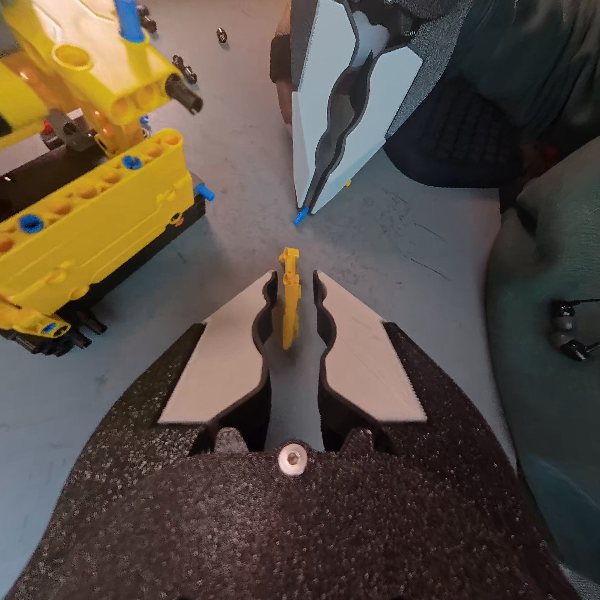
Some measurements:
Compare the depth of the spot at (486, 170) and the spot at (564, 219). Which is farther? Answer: the spot at (486, 170)
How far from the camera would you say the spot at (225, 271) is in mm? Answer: 155 mm
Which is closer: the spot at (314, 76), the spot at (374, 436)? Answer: the spot at (374, 436)
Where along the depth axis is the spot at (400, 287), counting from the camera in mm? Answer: 196 mm
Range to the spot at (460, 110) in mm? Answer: 255 mm
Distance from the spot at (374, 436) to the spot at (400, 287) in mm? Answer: 152 mm
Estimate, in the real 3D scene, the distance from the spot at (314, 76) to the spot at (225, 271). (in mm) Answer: 120 mm
